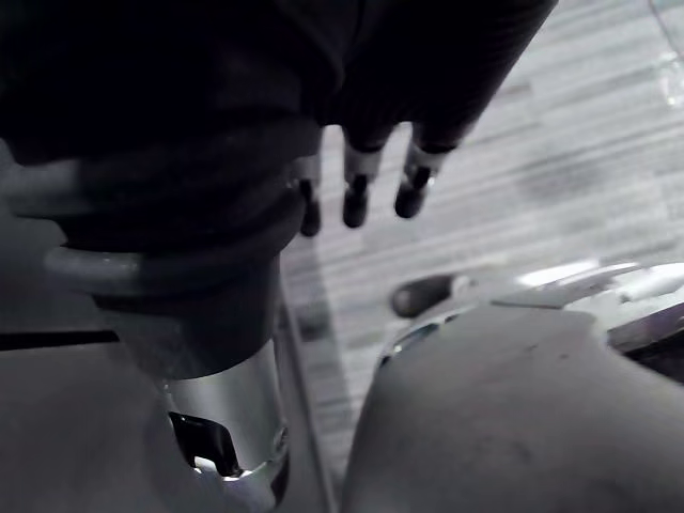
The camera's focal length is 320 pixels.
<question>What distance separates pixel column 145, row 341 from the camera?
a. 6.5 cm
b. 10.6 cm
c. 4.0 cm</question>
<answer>a</answer>
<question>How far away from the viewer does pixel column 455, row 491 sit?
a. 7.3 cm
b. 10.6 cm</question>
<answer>a</answer>
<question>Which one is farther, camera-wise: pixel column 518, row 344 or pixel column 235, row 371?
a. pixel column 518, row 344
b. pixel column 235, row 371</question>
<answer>a</answer>
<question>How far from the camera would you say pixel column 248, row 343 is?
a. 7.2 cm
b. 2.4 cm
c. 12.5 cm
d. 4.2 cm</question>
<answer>a</answer>
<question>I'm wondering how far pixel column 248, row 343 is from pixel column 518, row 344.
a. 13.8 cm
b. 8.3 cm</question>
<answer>b</answer>
